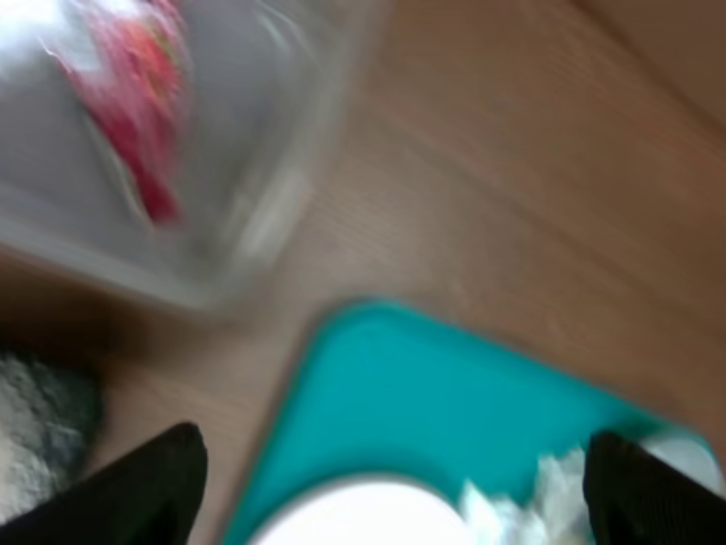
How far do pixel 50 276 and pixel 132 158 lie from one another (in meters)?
0.08

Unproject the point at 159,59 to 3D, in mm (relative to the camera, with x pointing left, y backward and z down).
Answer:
(114, -286, -120)

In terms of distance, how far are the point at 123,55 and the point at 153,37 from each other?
0.02 meters

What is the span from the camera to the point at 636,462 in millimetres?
74

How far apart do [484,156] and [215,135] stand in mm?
187

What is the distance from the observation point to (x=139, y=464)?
2.98 inches

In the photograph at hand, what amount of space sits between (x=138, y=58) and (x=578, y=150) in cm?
31.5

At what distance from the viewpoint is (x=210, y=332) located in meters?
0.32

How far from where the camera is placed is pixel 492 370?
1.232ft

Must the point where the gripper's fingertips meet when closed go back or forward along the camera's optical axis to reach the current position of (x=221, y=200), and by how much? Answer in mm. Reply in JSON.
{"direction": "forward", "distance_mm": 213}

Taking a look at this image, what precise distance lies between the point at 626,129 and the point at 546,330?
182mm

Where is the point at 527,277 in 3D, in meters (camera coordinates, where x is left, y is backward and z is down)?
(-0.130, -0.379, 0.004)

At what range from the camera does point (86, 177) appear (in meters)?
0.29

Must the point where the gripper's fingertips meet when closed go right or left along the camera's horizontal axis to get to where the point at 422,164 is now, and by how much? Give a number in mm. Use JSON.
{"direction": "right", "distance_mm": 37}

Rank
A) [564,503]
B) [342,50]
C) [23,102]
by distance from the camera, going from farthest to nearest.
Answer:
1. [564,503]
2. [342,50]
3. [23,102]

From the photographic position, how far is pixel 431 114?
0.34 m

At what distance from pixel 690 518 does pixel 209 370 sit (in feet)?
0.96

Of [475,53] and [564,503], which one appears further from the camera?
[564,503]

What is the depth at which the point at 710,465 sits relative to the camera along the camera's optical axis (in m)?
0.40

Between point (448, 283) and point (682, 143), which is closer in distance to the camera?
point (448, 283)

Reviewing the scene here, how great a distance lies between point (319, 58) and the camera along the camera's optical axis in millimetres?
319

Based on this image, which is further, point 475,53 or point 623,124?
point 623,124

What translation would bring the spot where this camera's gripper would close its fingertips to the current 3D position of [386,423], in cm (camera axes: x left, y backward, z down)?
(-1.1, -25.8, 7.4)

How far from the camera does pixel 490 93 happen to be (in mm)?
356

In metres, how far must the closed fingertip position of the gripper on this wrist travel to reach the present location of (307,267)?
0.24

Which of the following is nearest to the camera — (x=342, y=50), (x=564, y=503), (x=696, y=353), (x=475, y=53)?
(x=342, y=50)

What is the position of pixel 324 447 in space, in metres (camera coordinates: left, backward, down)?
(0.026, -0.341, 0.120)
